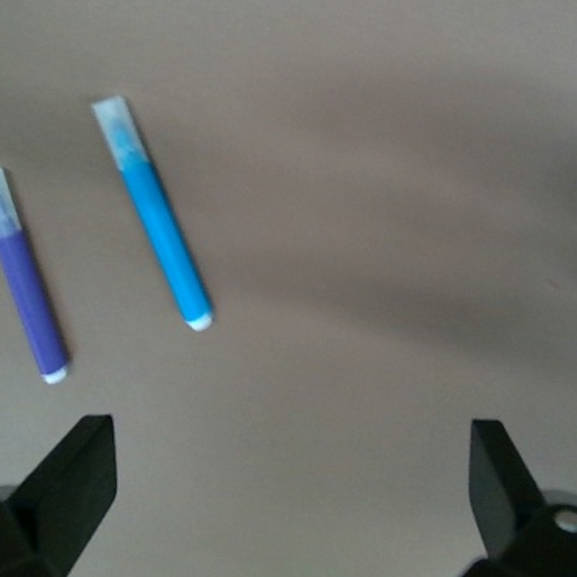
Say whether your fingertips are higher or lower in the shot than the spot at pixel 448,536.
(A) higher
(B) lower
(A)
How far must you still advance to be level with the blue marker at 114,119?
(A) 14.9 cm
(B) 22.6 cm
(A)
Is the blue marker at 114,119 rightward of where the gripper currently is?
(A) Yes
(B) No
(B)
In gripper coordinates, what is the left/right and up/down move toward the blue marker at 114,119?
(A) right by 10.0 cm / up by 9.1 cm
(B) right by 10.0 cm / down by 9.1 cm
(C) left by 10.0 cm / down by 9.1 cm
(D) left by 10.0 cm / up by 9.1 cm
(D)
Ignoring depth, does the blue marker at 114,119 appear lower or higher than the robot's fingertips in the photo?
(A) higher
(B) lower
(A)
